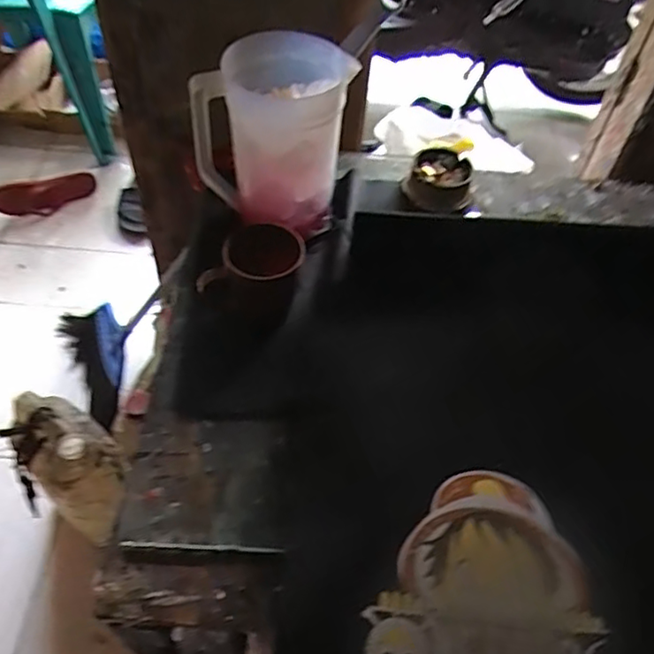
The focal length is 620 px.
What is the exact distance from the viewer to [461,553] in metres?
0.531

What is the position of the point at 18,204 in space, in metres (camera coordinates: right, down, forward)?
(-0.819, -0.324, 1.641)

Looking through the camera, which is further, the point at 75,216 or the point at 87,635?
the point at 75,216

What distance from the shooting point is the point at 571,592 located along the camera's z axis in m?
0.513

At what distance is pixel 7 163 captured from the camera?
186.8cm

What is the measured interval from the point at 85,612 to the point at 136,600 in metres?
0.658

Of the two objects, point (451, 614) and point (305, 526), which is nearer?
point (451, 614)

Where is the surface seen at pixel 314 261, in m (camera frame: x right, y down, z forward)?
(-0.016, -0.083, 0.783)

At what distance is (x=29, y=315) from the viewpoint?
1490mm

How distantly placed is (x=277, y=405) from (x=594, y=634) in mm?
348

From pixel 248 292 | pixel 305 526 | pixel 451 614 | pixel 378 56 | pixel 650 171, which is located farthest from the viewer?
pixel 378 56

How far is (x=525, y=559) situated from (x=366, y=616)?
14.6 cm

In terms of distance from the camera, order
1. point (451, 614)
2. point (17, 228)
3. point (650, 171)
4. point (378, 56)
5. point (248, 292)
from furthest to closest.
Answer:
point (378, 56) > point (17, 228) > point (650, 171) > point (248, 292) > point (451, 614)

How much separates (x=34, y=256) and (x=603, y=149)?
1360 mm

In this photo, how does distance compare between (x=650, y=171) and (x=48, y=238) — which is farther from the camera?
(x=48, y=238)

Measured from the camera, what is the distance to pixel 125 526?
0.564 metres

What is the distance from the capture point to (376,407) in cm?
64.9

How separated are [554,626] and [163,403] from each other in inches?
16.51

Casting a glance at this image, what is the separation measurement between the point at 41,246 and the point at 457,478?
1.426m

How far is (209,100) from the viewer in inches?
25.50

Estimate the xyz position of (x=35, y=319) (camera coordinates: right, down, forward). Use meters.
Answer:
(-0.696, -0.018, 1.479)

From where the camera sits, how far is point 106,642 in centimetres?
105.3

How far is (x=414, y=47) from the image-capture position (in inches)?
75.59
